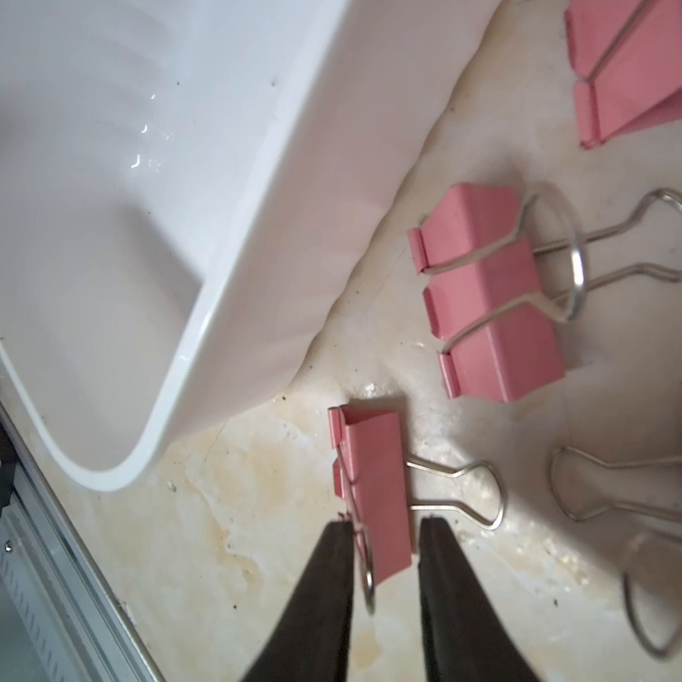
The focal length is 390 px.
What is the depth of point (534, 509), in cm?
11.5
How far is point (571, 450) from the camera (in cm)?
10.8
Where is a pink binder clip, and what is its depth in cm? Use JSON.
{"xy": [368, 468], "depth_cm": 12.5}
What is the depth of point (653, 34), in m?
0.079
